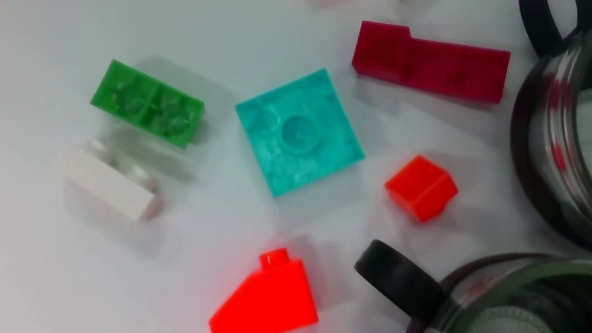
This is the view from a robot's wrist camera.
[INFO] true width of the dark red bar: 1.7 centimetres
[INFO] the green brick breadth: 1.6 centimetres
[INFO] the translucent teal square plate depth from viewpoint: 19.7 centimetres
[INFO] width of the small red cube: 1.7 centimetres
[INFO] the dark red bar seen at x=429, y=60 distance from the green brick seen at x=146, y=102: 9.0 centimetres
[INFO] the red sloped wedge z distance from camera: 18.5 centimetres
